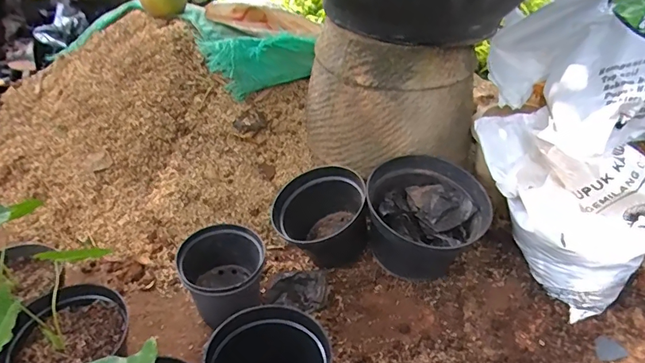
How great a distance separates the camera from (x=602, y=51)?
0.738m

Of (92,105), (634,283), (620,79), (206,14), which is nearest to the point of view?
(620,79)

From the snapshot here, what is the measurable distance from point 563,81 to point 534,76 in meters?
0.111

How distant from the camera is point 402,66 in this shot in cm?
83.8

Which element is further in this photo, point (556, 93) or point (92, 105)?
point (92, 105)

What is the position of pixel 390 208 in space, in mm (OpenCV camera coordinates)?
(128, 50, 846)

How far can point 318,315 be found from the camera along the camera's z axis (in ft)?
2.772

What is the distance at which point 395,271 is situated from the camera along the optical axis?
0.933 m

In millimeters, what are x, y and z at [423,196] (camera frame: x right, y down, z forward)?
(199, 30, 884)

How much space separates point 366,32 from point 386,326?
0.545m

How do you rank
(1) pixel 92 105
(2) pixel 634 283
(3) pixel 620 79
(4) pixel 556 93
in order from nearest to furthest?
(3) pixel 620 79, (4) pixel 556 93, (2) pixel 634 283, (1) pixel 92 105

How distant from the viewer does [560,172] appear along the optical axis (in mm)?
764

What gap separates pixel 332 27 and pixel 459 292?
1.907 ft

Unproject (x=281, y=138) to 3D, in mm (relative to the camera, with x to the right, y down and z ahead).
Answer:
(-96, -102, 1063)

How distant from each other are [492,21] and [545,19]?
0.142 metres

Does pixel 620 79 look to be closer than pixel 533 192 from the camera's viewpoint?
Yes

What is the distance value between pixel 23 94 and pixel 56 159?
1.195ft

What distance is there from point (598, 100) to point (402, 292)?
481 mm

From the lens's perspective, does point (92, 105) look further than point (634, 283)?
Yes

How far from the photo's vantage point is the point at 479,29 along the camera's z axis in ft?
2.636

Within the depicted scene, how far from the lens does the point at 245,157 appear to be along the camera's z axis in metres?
1.019

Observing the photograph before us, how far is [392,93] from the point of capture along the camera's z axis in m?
0.866

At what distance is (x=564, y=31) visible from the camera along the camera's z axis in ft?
2.761
